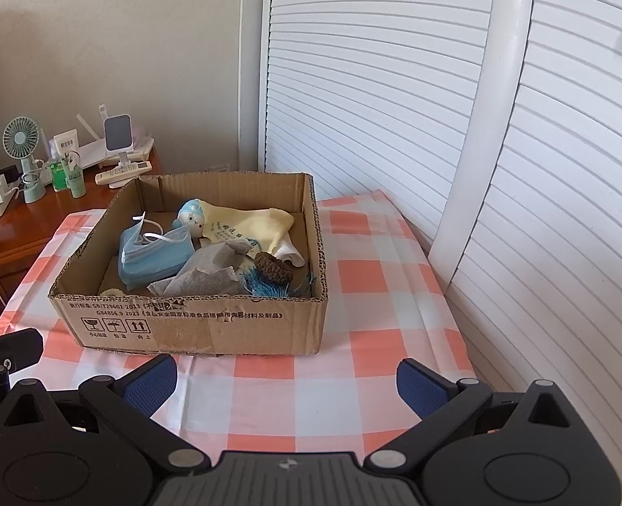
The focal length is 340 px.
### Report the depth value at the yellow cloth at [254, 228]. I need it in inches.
Around 16.3in.

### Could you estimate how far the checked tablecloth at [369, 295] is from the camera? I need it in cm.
The checked tablecloth at [369, 295] sits about 37.9cm away.

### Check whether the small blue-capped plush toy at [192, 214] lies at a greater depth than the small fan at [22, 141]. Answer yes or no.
No

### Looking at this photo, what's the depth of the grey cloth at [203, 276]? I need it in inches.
I'd estimate 11.5in.

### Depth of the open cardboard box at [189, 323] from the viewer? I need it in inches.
10.4in.

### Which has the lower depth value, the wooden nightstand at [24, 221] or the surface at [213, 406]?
The surface at [213, 406] is the nearer one.

